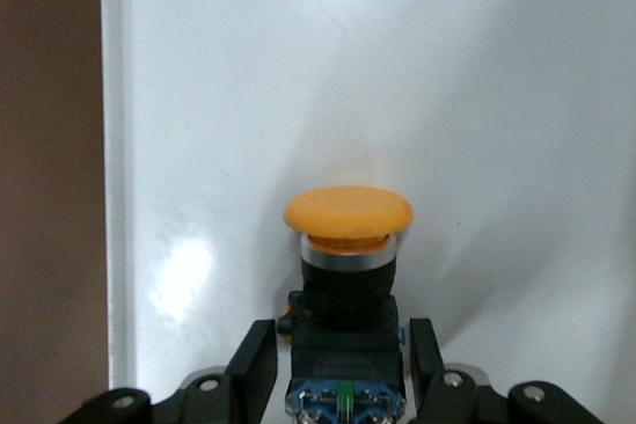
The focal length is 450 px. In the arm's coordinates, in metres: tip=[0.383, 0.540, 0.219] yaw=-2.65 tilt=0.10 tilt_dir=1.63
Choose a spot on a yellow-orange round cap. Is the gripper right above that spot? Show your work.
Yellow-orange round cap: at (346, 214)
Where the gripper would land: (341, 341)
Offset right in the picture ~ 0.005 m
Offset up in the picture ~ 0.051 m
Picture right, in the arm's axes = (cos(yaw), sin(yaw)) = (cos(-2.65), sin(-2.65)) = (-0.882, -0.472)
Picture up, in the arm's axes = (-sin(yaw), cos(yaw)) = (0.472, -0.882)
Move = offset right * picture right + offset up * picture up = 0.005 * (-0.882, -0.472) + 0.051 * (0.472, -0.882) = (0.020, -0.047) m
Goal = tip + move = (0.383, 0.540) + (0.020, -0.047) = (0.403, 0.493) m
Distance to move = sqrt(0.020**2 + (-0.047)**2) = 0.051 m
Lined up (within 0.02 m)? 0.051 >= 0.02, so no
